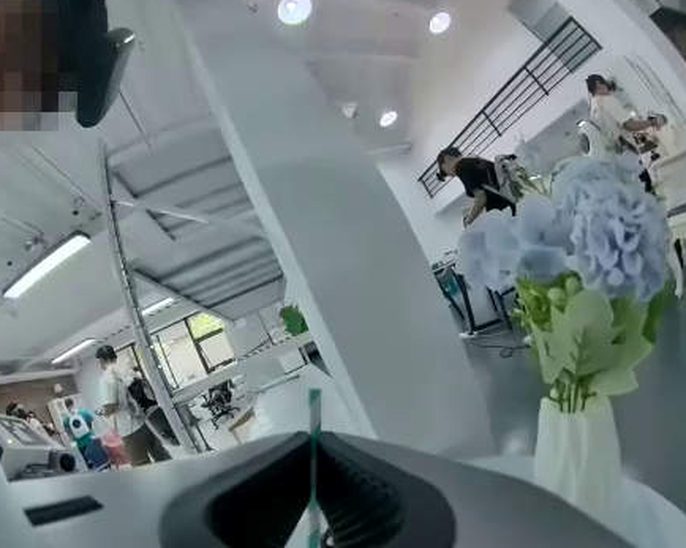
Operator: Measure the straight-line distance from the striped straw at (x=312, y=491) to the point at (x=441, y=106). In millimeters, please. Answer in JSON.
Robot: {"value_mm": 6456}
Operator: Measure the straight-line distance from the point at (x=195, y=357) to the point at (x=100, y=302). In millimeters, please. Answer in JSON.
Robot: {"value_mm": 2056}
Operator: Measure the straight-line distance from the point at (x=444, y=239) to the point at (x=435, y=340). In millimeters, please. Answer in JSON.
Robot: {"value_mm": 5862}
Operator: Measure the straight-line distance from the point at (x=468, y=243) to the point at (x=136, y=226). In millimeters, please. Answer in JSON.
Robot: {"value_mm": 2971}
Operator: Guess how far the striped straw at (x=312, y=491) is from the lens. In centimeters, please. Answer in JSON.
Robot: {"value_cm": 8.1}
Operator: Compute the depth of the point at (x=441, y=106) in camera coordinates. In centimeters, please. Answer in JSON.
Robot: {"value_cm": 476.4}
